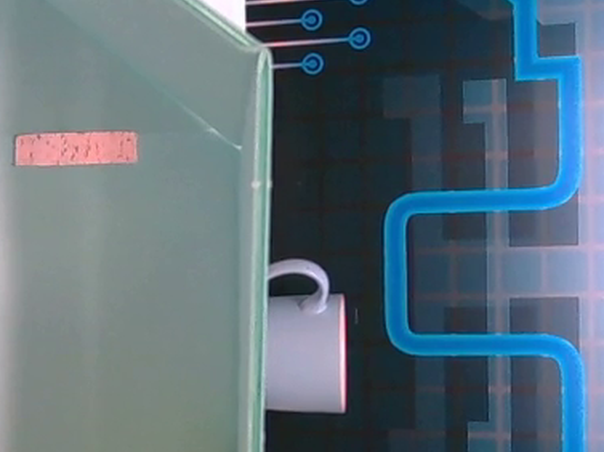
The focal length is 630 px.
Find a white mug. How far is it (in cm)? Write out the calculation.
Location: (305, 372)
Endpoints: (305, 260), (305, 411)
Size in the image = 411 − 260 = 151 px
True size ≈ 10.3 cm
Distance = focal length × true size ÷ size in the image = 630 × 10.3 ÷ 151 = 43.0 cm
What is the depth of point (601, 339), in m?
0.489
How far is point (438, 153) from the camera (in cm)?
50.7
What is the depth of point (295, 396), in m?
0.418
